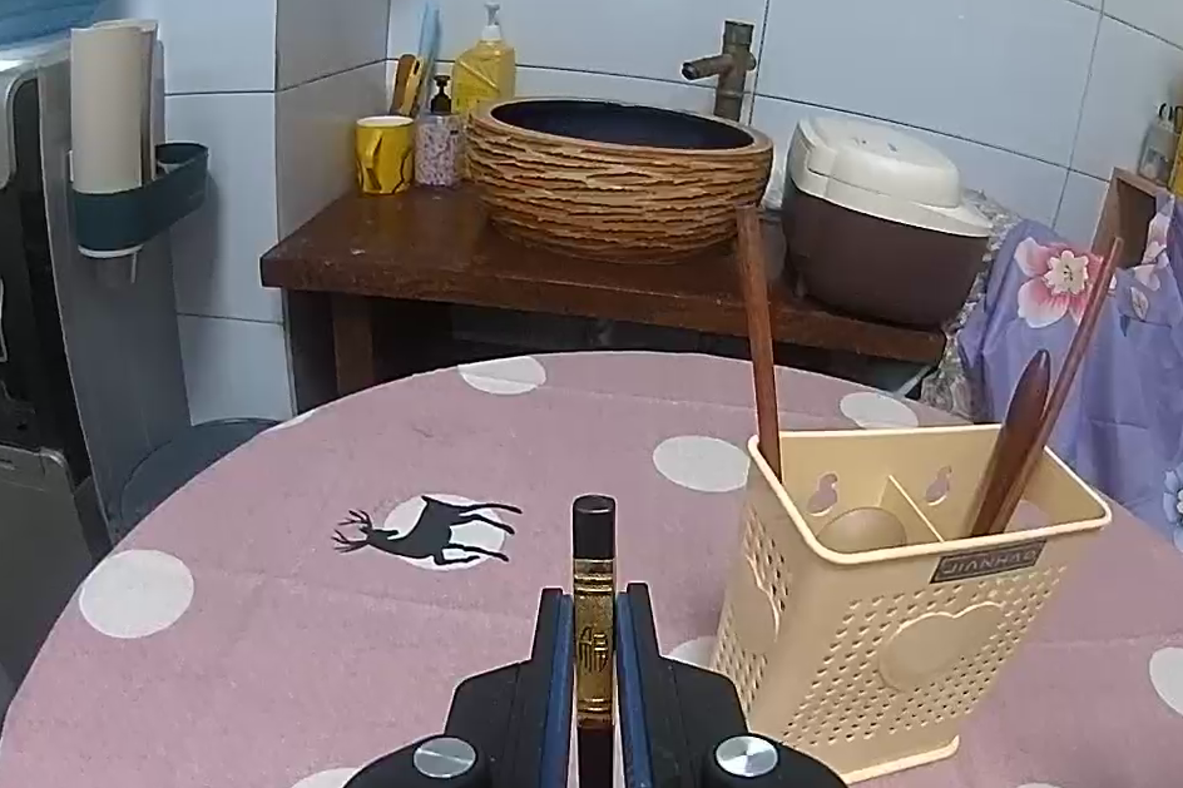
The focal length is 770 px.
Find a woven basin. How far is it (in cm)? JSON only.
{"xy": [619, 176], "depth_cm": 78.2}
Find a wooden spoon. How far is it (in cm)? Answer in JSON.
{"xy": [1020, 439], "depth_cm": 29.5}
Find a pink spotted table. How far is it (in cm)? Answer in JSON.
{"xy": [293, 652], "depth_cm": 35.3}
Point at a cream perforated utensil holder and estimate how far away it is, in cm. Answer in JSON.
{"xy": [895, 639], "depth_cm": 25.5}
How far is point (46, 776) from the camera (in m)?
0.256
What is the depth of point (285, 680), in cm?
33.6
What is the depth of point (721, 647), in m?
0.314
